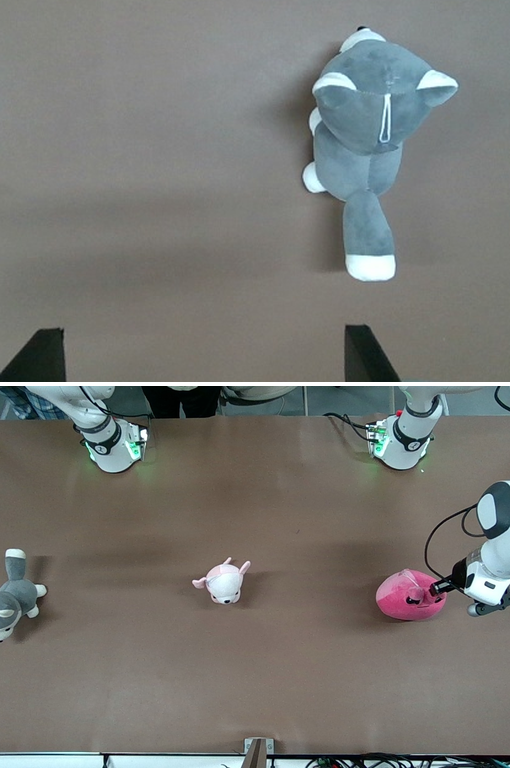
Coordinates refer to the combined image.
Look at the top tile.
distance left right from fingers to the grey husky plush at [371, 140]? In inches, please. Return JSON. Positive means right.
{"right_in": 5.9}
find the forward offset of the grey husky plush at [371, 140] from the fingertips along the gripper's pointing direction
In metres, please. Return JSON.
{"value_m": 0.320}
